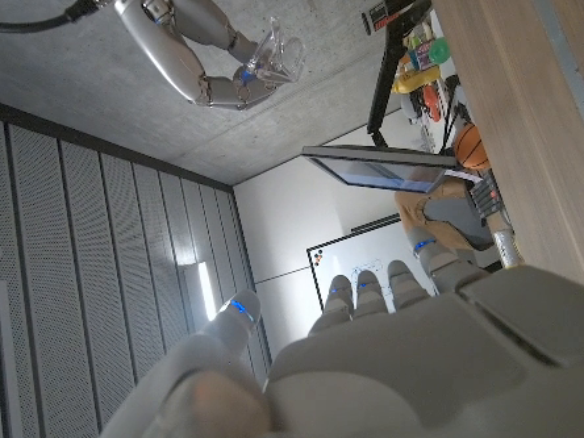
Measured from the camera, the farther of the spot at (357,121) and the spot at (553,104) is the spot at (357,121).
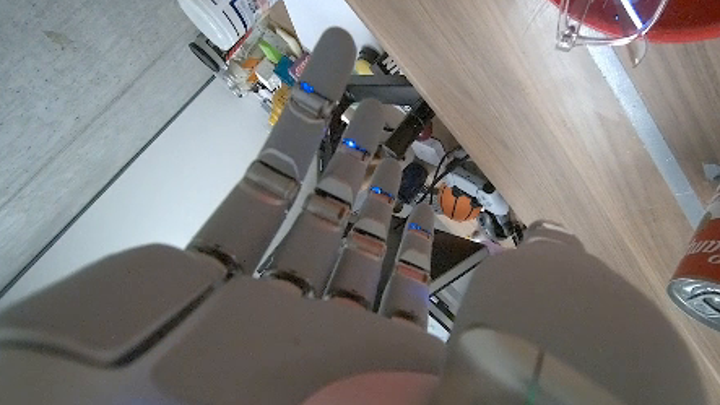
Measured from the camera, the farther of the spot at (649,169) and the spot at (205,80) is the spot at (205,80).
